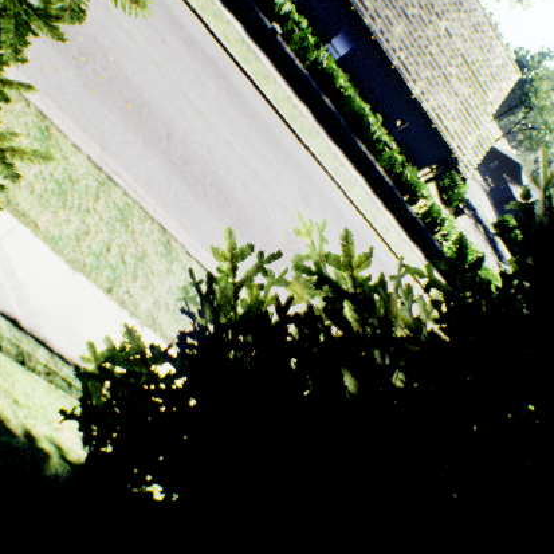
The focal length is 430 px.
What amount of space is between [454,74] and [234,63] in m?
12.6

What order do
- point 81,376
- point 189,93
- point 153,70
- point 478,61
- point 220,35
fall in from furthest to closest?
point 478,61
point 220,35
point 189,93
point 153,70
point 81,376

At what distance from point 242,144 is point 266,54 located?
717cm

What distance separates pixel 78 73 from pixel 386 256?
42.5 ft

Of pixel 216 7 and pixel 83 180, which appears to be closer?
pixel 83 180

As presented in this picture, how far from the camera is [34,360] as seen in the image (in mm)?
5035

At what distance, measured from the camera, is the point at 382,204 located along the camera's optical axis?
1995 centimetres

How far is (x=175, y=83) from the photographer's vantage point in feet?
33.9

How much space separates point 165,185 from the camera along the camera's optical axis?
27.6 feet

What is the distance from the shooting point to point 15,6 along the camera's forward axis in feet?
5.58

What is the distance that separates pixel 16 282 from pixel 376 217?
49.7ft

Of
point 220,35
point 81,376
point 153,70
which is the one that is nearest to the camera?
point 81,376

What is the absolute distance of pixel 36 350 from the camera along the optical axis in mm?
5077

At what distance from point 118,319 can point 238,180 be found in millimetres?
5657

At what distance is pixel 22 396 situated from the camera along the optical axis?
14.4ft

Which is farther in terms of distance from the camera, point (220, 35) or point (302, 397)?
point (220, 35)

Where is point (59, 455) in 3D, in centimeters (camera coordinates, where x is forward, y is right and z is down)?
(397, -199, 161)

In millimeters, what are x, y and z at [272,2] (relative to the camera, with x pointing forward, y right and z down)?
(16182, -165, -10956)

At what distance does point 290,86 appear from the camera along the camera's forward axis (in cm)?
1717

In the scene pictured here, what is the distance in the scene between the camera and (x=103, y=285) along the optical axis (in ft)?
20.3

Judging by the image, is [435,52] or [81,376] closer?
[81,376]

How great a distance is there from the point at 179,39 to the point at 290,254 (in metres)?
6.89

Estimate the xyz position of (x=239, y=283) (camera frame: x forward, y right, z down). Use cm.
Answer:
(267, -24, 3)
